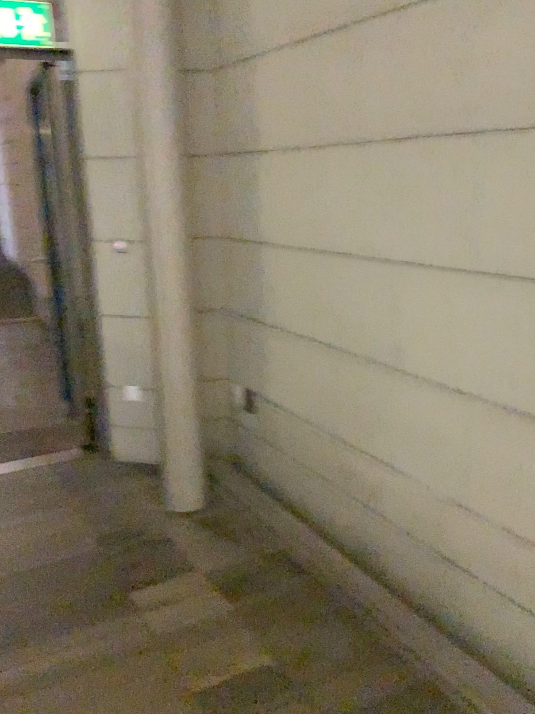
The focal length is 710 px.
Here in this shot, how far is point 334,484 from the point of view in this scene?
3035 millimetres

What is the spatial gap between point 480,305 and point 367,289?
56 cm

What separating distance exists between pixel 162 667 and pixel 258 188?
79.1 inches

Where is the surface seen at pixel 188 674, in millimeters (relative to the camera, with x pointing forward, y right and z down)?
(2257, -251, 1011)

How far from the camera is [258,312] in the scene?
11.1ft

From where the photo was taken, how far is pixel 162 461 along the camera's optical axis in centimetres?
333

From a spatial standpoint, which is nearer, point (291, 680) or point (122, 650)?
point (291, 680)

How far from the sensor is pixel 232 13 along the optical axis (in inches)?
125

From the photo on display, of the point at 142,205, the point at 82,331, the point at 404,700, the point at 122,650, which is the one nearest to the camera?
the point at 404,700

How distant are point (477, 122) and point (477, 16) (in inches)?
11.2

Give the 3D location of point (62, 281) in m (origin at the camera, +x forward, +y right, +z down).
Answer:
(3.96, -1.14, -0.42)

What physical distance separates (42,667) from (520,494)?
63.7 inches

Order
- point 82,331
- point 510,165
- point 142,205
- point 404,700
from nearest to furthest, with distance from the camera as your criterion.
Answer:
point 510,165, point 404,700, point 142,205, point 82,331

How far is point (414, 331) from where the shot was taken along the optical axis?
95.2 inches

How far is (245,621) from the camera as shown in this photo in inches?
98.9

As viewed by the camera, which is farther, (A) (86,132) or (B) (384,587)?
(A) (86,132)

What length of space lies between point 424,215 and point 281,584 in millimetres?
1478

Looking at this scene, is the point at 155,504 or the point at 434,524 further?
the point at 155,504

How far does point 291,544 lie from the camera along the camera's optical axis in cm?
292

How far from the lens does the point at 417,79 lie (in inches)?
86.8

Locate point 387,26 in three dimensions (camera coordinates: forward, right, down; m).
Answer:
(2.29, 0.39, -1.08)

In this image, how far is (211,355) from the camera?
3.90 metres

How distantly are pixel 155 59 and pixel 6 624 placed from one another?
2244mm
